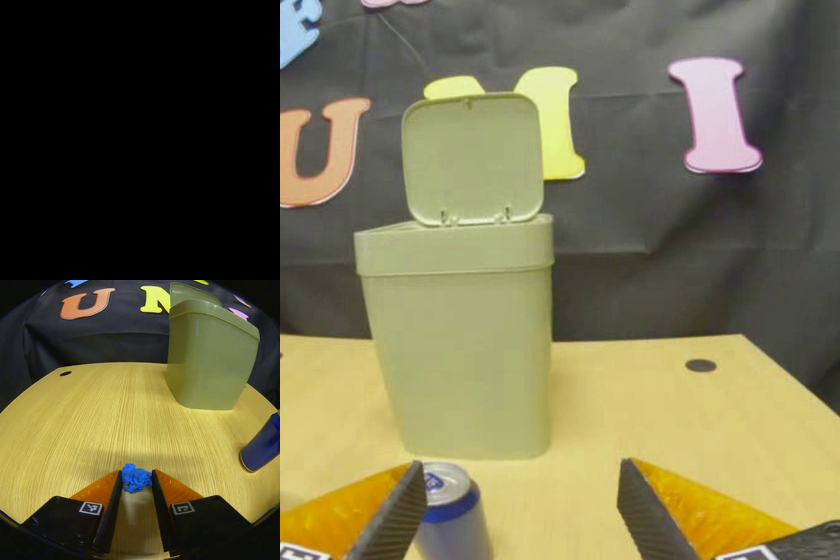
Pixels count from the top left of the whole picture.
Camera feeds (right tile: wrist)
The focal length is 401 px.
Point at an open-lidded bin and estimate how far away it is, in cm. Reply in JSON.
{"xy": [462, 330], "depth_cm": 39.1}
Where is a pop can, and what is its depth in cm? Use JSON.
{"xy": [453, 517], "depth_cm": 22.8}
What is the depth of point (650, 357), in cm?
71.2
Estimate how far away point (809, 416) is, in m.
0.433
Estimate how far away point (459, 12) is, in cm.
74.0
